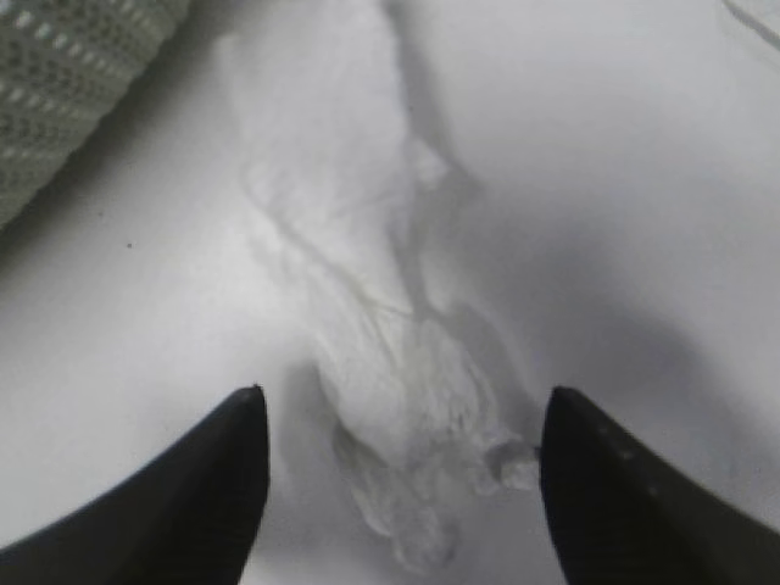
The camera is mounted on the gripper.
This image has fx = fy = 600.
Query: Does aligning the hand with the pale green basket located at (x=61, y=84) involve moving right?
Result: no
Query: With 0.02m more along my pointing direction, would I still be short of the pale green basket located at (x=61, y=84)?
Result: no
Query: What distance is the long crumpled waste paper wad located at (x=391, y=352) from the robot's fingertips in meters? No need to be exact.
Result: Around 0.02m, I'd say.
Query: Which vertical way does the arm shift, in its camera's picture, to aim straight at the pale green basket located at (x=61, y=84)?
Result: Up, toward the pale green basket located at (x=61, y=84).
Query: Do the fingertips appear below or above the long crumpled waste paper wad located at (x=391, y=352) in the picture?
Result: The fingertips appear below the long crumpled waste paper wad located at (x=391, y=352) in the picture.
